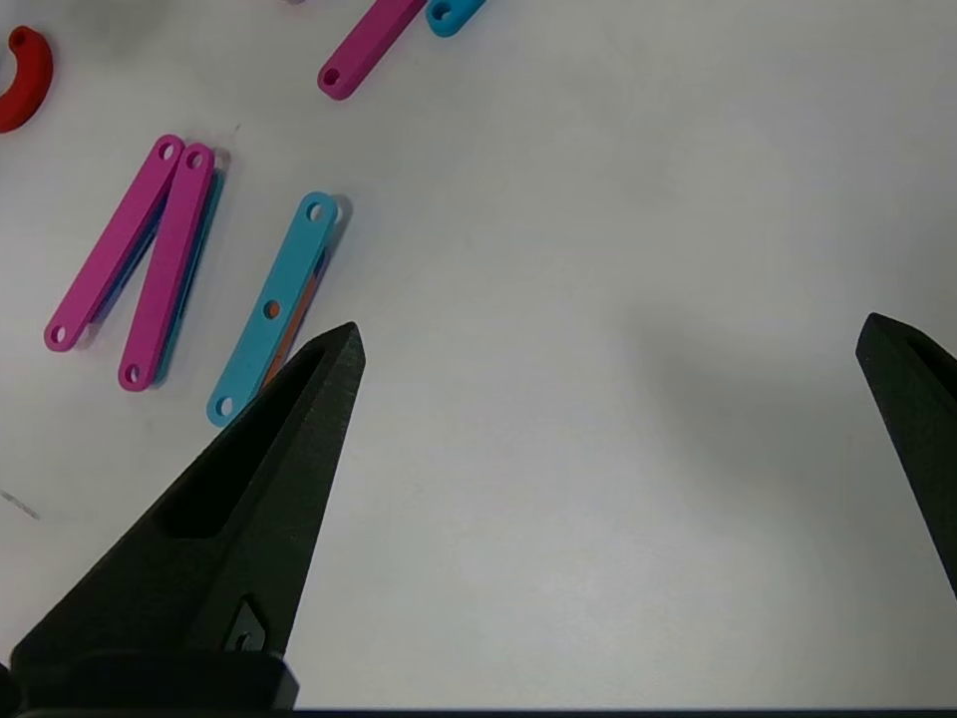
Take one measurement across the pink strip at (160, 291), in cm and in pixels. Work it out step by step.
Actual size ~ 12.9 cm
Edge pixels: (133, 391), (201, 144)
Size in the image = sqrt((201 - 133)**2 + (391 - 144)**2) = 256 px
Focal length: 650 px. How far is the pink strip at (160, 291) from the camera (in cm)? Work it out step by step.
Depth = focal length * actual size / size in the image = 650 * 12.9 / 256 = 32.8 cm
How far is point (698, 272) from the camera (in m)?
0.262
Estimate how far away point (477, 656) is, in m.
0.261
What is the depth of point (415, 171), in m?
0.305
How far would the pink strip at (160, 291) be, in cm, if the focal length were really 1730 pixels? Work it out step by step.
Depth = focal length * actual size / size in the image = 1730 * 12.9 / 256 = 87.2 cm
